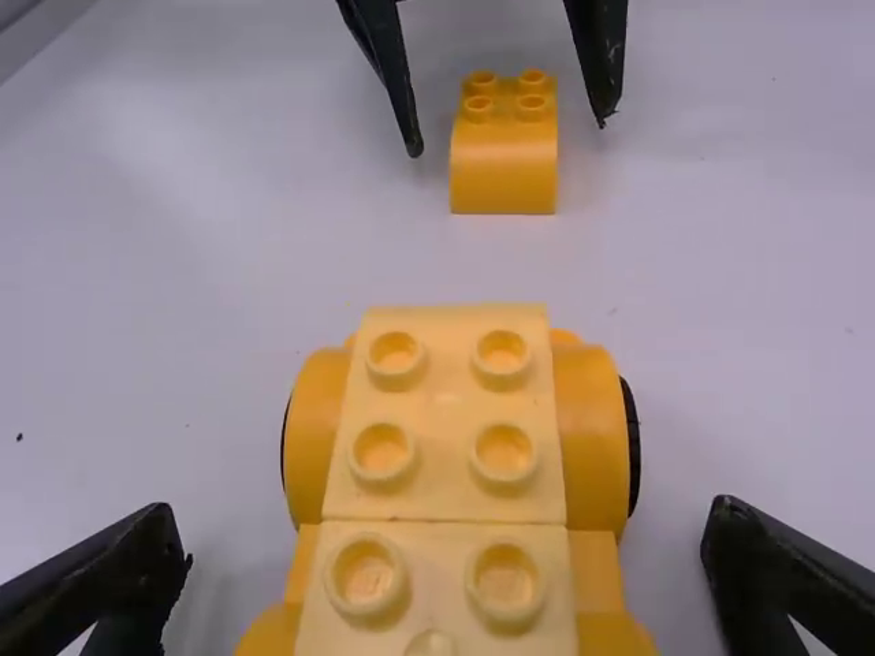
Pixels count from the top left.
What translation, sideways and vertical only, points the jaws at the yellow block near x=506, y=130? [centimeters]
right by 1.9, then up by 5.8
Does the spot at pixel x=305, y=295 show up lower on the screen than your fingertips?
no
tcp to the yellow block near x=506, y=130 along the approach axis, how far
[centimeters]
9.9
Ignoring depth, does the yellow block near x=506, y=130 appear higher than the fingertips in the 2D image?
yes
